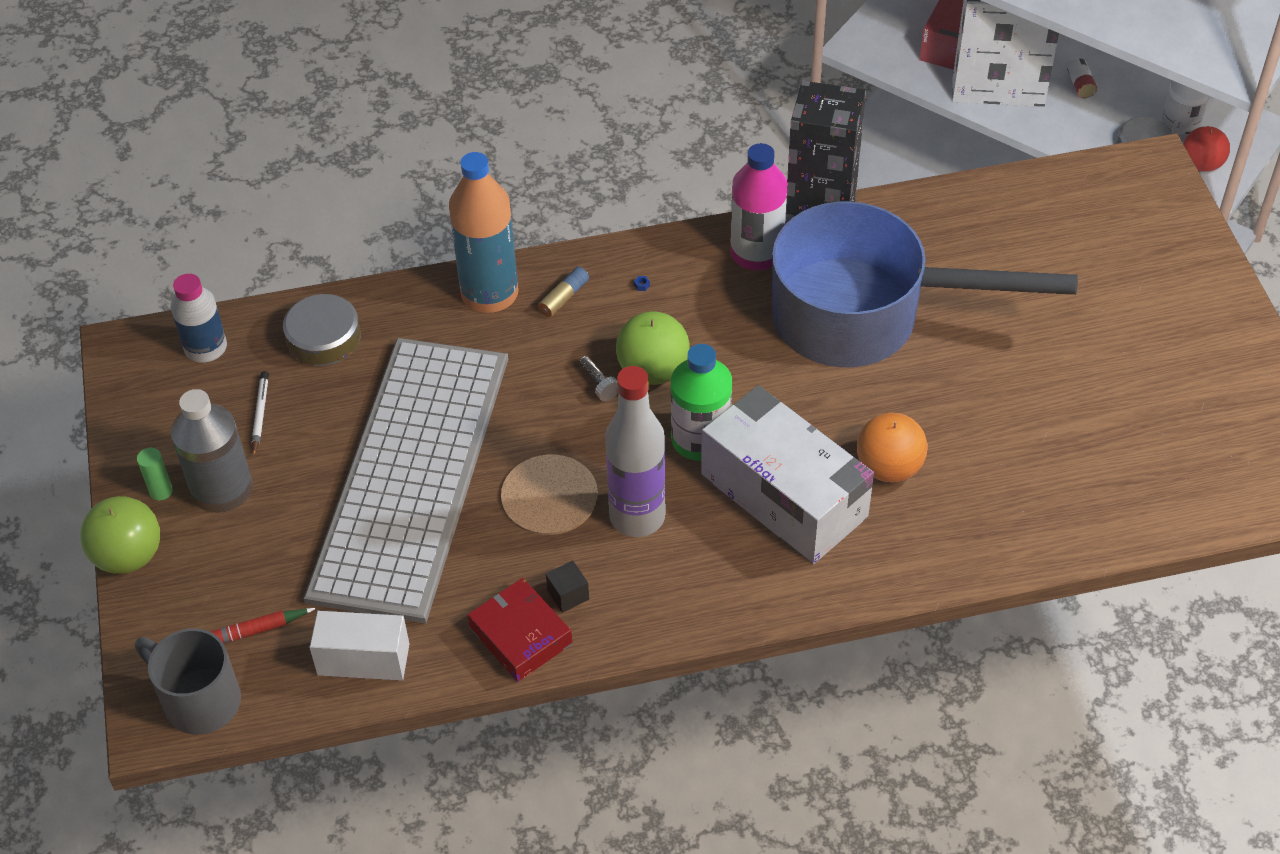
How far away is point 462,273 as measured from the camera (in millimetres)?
2248

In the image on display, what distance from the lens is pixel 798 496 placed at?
2016 mm

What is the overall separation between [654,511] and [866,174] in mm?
1583

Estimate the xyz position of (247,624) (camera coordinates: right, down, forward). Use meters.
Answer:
(-0.401, 0.202, 2.012)

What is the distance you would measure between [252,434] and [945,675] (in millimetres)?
1189

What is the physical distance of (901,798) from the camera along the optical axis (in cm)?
277.4

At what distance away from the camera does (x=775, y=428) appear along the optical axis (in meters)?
2.070

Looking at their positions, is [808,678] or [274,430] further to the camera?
[808,678]

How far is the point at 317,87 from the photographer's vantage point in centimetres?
368.8

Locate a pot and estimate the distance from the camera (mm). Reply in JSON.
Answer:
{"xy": [866, 276], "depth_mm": 2302}

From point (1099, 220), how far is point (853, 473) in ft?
1.795

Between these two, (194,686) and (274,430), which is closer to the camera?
(194,686)

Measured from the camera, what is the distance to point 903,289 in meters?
2.289

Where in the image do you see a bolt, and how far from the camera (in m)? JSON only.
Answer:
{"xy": [604, 384], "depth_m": 2.181}

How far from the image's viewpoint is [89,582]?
3021 mm

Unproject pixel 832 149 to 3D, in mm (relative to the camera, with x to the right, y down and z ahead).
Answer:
(216, -311, 2208)

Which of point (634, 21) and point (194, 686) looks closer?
point (194, 686)

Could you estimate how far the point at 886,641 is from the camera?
9.616ft

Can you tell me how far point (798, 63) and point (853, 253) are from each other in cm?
147.5
